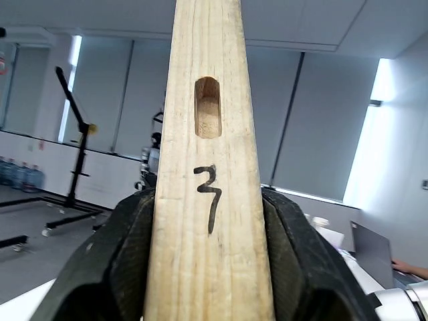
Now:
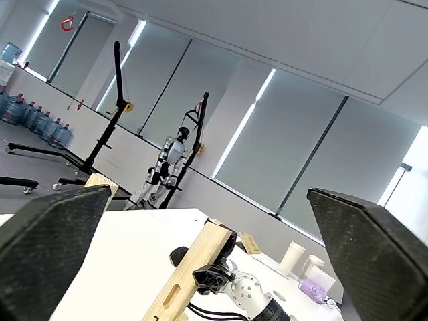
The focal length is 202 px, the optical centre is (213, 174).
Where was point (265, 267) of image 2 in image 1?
hidden
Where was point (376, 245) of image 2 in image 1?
on the gripper
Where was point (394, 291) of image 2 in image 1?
on the gripper
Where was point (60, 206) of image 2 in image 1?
on the gripper
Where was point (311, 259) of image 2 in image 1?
[316, 222]
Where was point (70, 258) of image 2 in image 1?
on the gripper
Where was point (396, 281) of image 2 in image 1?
on the gripper
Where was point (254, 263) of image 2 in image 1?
hidden
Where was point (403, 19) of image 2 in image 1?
out of view
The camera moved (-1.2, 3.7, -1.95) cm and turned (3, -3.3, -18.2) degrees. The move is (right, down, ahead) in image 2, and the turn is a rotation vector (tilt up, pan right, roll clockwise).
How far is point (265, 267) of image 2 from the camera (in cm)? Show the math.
Same point in image 1: hidden, so can't triangulate
Depth by eye ≈ 105.0 cm
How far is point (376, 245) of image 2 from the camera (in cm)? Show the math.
Same point in image 1: it moves with the camera, so can't triangulate
Depth by eye ≈ 6.0 cm
